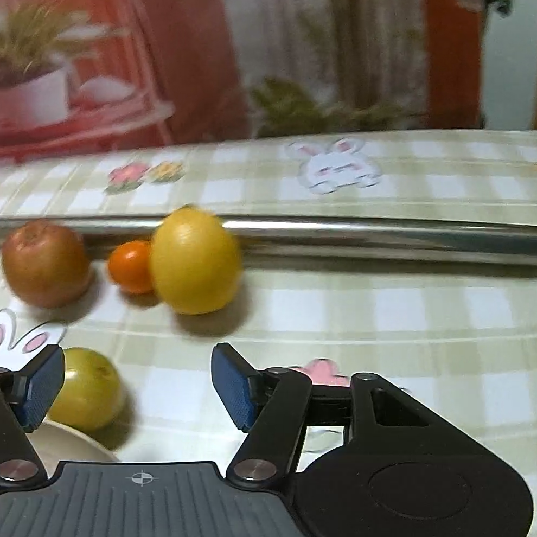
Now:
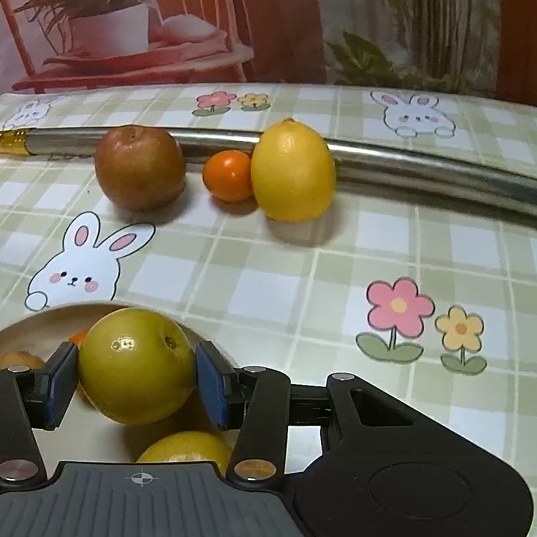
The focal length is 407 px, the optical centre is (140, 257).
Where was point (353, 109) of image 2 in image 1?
[269, 168]
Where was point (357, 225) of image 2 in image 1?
[270, 306]
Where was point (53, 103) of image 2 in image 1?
out of view
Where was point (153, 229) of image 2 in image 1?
[64, 327]
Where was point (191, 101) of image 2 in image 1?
[104, 177]
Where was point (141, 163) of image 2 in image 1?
[43, 265]
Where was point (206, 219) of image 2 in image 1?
[114, 314]
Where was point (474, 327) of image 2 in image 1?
hidden
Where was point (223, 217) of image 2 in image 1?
[131, 311]
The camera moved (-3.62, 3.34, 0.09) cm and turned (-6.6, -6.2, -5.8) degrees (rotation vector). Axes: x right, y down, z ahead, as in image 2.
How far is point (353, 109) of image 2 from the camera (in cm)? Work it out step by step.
Same point in image 1: (269, 168)
Lens distortion: too large to triangulate
Depth ≈ 32.7 cm
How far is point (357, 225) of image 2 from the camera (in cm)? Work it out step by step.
Same point in image 1: (270, 306)
Lens distortion: too large to triangulate
Depth ≈ 23.8 cm
